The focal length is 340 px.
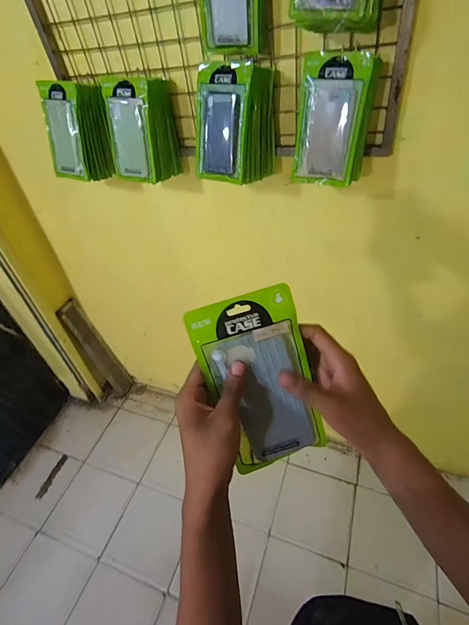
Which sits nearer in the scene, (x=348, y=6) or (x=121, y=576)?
(x=348, y=6)

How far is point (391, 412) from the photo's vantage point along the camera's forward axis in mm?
1464

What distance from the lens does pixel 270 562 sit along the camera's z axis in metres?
1.353

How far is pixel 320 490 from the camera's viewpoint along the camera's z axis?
4.989 feet

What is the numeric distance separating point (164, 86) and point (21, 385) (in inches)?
58.72

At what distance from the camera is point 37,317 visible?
143.1 cm

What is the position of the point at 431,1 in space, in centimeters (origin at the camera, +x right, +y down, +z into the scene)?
(34.1, -53.7, 59.6)

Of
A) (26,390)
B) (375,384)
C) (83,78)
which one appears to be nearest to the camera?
(83,78)

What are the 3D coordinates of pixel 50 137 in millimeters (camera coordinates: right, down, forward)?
(-460, -437, 863)

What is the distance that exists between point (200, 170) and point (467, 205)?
60.4 centimetres

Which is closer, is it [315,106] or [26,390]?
[315,106]

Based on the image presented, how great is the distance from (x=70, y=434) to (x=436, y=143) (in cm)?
191.5

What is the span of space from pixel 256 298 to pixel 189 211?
77.6cm

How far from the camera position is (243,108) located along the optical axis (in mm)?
668

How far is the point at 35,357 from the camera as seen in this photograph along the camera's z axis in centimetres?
168.1

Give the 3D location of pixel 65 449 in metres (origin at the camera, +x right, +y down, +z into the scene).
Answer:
(-0.842, 0.684, 1.721)

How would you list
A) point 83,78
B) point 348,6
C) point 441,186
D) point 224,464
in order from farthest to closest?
point 83,78
point 441,186
point 348,6
point 224,464

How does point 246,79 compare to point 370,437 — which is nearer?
point 370,437

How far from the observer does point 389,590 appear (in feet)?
4.051

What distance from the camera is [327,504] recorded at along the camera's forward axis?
1493mm

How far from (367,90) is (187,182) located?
20.64 inches

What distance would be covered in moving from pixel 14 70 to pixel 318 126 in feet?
2.823

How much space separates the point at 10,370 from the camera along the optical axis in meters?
1.573
